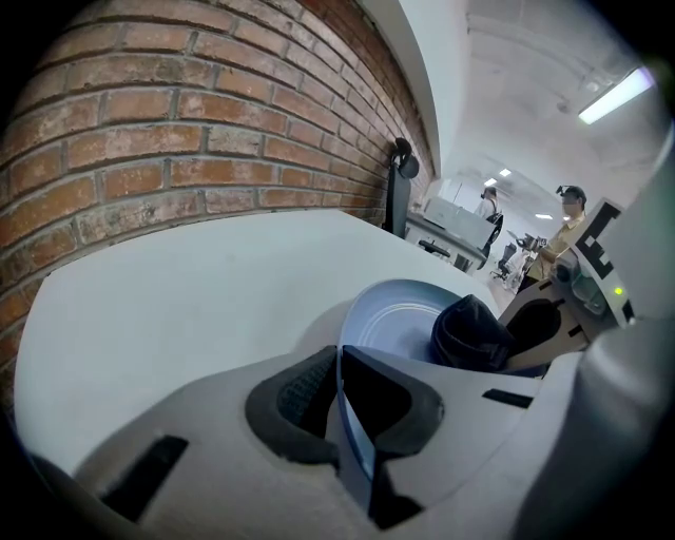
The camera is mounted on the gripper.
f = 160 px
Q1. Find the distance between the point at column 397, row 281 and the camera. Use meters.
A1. 0.195 m

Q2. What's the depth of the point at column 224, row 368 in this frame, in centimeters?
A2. 9.5 cm

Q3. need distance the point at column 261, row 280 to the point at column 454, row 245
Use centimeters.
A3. 124.0 cm

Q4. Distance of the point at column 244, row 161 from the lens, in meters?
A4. 0.264 m

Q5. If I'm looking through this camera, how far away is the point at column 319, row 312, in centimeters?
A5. 17.0 cm

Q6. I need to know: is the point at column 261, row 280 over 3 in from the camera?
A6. Yep

